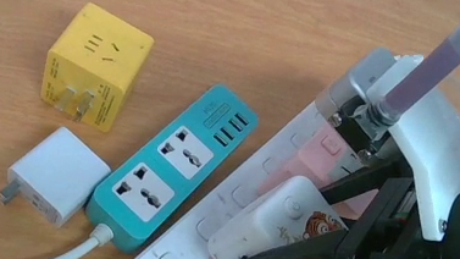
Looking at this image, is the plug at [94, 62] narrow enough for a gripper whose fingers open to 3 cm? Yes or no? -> no
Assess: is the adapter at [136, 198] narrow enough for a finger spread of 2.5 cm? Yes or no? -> no
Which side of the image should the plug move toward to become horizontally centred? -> right
